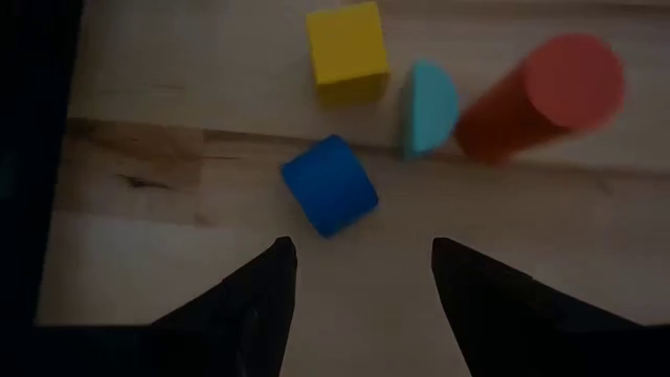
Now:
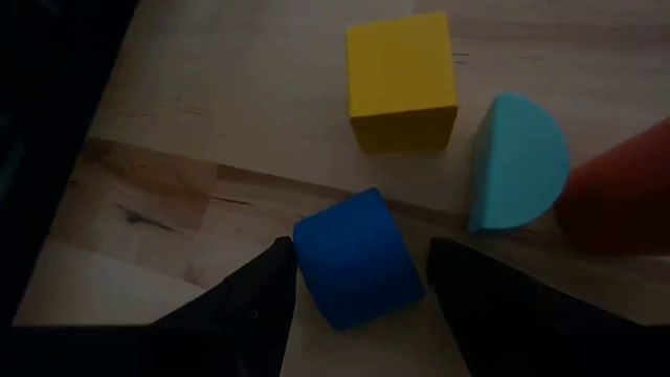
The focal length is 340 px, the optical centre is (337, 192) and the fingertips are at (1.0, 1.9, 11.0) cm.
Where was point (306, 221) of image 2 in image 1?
[289, 166]
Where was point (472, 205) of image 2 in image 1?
[404, 141]
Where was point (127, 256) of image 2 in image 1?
[136, 215]
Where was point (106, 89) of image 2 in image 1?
[76, 72]
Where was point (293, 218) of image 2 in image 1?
[276, 165]
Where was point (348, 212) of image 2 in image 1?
[320, 156]
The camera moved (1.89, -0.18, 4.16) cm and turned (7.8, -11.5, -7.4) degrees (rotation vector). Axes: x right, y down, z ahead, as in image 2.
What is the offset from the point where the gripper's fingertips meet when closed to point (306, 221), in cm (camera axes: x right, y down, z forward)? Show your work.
In image 1: (289, 166)
Lens distortion: small
With the camera's turn undone = (289, 166) rotated by (-7.8, 11.5, 7.4) degrees = (358, 211)
Shift in x = 358 − 306 = 52 px
Pixels from centre = 358 − 337 = 21 px
Depth = (focal length × move right − pixels from centre × move ahead) ÷ shift = (340 × 1.89 − 21 × 4.16) ÷ 52 = (642.6 − 87.36) ÷ 52 = 555.24 ÷ 52 = 10.7 cm
Right of the camera = (x − centre x) × depth ÷ focal length = (306 − 337) × 10.7 ÷ 340 = -1.0 cm
Down from the camera = (y − centre y) × depth ÷ focal length = (221 − 192) × 10.7 ÷ 340 = 0.9 cm
Offset = (right, down, depth) − fingertips = (-1.0, 0.9, 10.7) − (1.0, 1.9, 11.0) = (-2.0, -1.0, -0.3) cm
Between the fingers? maybe
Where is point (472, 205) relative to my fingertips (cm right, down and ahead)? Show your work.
In image 1: (404, 141)
Lens distortion: small
With the camera's turn undone = (404, 141) rotated by (-7.8, 11.5, 7.4) degrees = (481, 200)
Shift in x = 481 − 472 = 9 px, too small to triangulate
Depth ≈ 9.8 cm
Right of the camera = (x − centre x) × depth ÷ focal length = (472 − 337) × 9.8 ÷ 340 = 3.9 cm
Down from the camera = (y − centre y) × depth ÷ focal length = (205 − 192) × 9.8 ÷ 340 = 0.4 cm
Offset = (right, down, depth) − fingertips = (3.9, 0.4, 9.8) − (1.0, 1.9, 11.0) = (2.9, -1.5, -1.2) cm
Between the fingers? no
